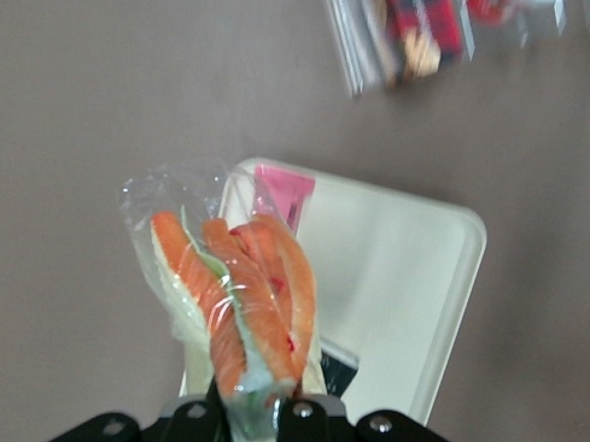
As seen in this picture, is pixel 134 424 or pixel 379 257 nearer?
pixel 134 424

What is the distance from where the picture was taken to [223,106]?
447 millimetres

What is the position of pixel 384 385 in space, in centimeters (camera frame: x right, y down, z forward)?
(9.6, 17.8, 50.4)

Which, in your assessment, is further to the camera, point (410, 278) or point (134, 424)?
point (410, 278)

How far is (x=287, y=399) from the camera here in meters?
0.12

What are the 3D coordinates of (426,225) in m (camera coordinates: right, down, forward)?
(0.132, 0.005, 0.469)

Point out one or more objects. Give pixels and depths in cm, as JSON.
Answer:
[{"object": "flat pink snack bar", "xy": [284, 193], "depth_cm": 42.8}, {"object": "sandwich", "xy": [241, 306], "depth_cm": 13.5}, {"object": "cream tray", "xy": [408, 283], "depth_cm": 48.1}]

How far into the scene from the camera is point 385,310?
48.7 cm

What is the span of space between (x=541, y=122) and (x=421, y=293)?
0.21m

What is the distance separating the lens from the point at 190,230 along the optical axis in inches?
6.18

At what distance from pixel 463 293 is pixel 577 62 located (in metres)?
0.25

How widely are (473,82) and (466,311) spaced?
0.765 feet

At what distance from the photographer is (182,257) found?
0.15 metres

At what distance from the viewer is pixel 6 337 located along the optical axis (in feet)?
1.62

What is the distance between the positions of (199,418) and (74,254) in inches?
16.59

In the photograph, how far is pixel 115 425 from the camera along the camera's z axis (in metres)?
0.10

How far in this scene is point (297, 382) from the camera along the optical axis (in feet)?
0.41

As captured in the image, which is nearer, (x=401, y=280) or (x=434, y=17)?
(x=434, y=17)
